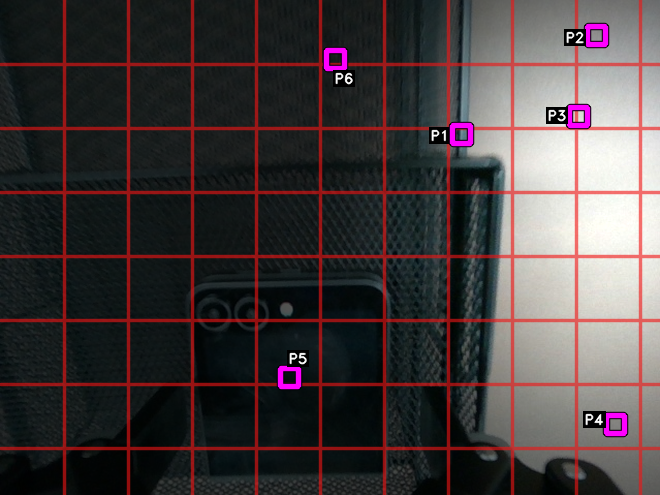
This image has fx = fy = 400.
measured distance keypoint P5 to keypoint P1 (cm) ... 10.8
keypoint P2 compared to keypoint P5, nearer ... keypoint P5
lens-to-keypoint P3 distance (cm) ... 26.2
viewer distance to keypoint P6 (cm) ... 24.7
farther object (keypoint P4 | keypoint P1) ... keypoint P4
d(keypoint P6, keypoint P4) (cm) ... 36.0
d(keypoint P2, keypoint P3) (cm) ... 4.9
